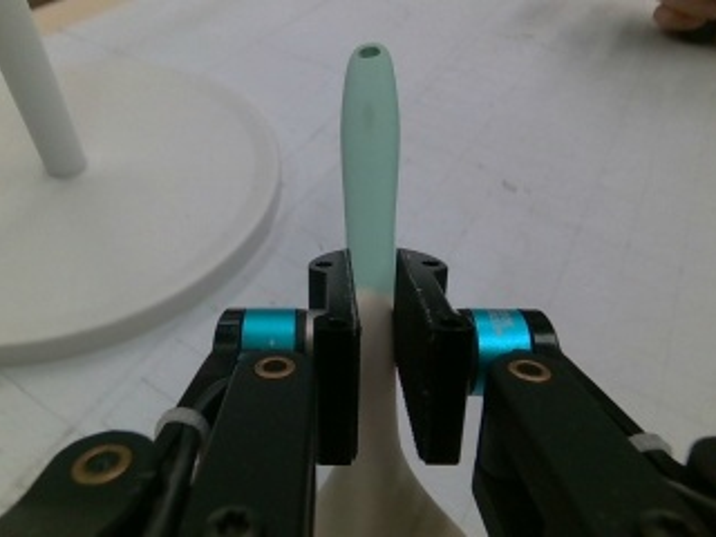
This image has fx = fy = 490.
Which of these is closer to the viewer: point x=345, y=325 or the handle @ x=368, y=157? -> point x=345, y=325
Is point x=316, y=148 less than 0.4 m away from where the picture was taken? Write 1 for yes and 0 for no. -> 1
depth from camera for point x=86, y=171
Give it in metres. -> 0.230 m
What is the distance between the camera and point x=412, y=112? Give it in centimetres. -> 31.1 cm
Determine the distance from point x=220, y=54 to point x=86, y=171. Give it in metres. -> 0.157 m
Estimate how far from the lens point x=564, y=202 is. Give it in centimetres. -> 26.6 cm
